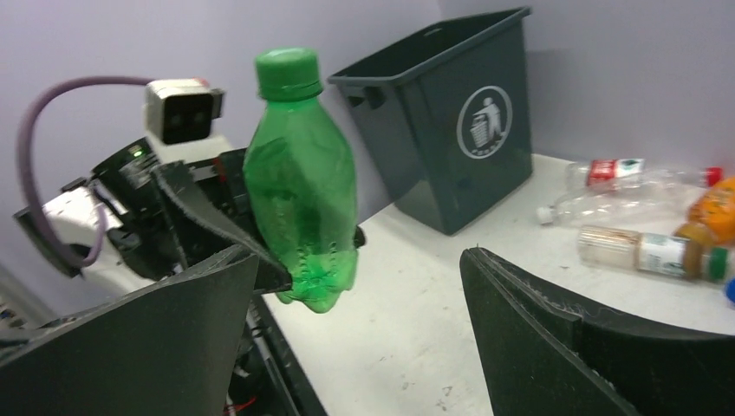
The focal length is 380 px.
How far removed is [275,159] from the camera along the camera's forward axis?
183 mm

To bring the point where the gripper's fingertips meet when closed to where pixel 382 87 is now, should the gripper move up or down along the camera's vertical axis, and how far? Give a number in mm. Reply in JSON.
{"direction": "up", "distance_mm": 213}

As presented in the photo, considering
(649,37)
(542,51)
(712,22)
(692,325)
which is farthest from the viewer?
(542,51)

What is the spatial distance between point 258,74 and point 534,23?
72.0 cm

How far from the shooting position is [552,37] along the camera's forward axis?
69.8cm

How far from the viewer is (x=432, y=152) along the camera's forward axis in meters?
0.645

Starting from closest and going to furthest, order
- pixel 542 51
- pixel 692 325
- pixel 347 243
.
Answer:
pixel 347 243 → pixel 692 325 → pixel 542 51

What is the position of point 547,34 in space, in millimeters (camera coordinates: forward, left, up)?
(704, -345, 327)

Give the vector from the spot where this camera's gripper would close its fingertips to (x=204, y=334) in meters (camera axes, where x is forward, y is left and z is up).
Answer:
(-0.047, 0.041, -0.017)

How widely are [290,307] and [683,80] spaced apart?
0.770 meters

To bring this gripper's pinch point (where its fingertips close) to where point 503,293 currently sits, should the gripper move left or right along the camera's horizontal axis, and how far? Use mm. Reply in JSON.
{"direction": "right", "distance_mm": 42}

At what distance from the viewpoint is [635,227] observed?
607 millimetres

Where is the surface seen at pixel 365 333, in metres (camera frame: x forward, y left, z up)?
(0.628, -0.001, -0.210)

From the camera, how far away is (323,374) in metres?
0.588

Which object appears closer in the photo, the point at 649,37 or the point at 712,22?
the point at 712,22

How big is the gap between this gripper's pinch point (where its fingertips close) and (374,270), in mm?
617

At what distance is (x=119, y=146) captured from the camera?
2.158 ft

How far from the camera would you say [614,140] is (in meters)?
0.713

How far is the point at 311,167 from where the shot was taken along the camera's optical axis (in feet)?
0.614

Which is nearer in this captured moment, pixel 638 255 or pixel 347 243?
pixel 347 243

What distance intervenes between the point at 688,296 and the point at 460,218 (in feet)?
1.179

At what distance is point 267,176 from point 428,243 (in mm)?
610

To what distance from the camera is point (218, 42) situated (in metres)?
0.689

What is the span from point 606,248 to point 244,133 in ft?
2.193

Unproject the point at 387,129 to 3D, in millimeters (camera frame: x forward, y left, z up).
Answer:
(690, -41, 143)

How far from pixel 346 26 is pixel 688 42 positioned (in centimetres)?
58.8

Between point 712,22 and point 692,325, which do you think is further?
point 712,22
